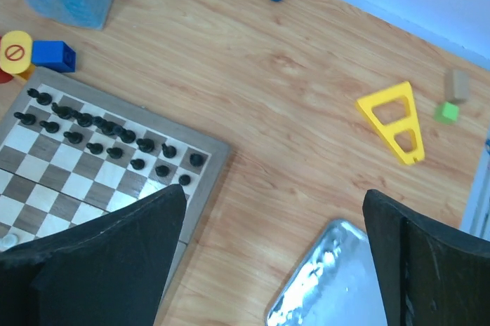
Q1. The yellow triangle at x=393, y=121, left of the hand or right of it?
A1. Right

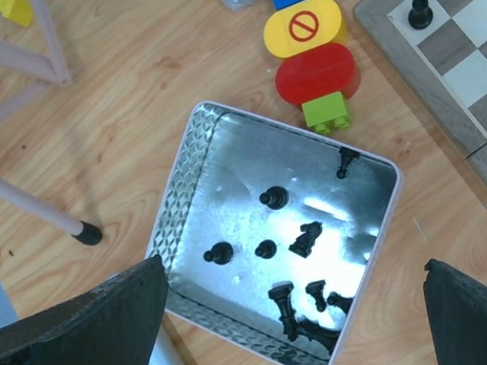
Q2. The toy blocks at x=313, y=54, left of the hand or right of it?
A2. Right

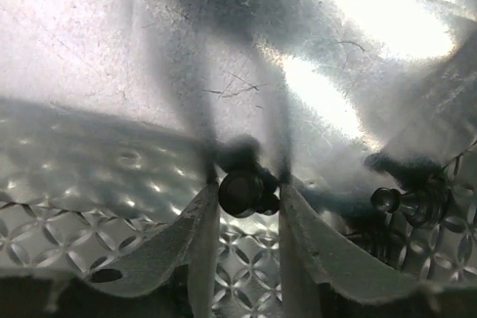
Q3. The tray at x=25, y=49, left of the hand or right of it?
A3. Left

